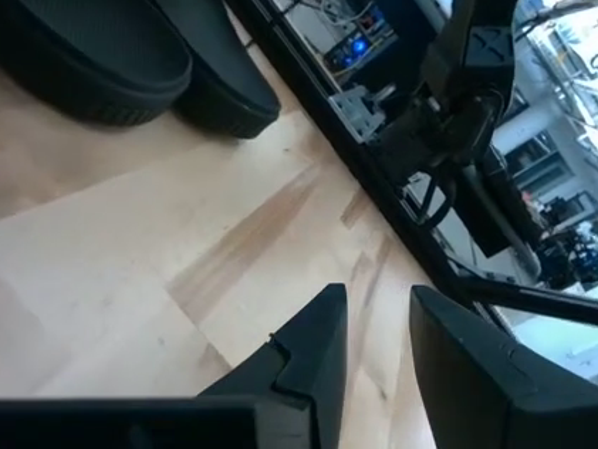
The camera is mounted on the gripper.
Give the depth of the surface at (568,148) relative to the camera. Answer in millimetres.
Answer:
About 2783 millimetres.
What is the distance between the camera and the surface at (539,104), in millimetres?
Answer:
About 2819 millimetres.
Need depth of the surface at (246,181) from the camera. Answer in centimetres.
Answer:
About 25.6 centimetres.
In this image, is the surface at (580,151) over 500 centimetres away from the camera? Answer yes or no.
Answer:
No.
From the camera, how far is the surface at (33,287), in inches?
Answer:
About 5.2 inches.
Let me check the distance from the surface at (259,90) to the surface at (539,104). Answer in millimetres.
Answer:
About 3067 millimetres.
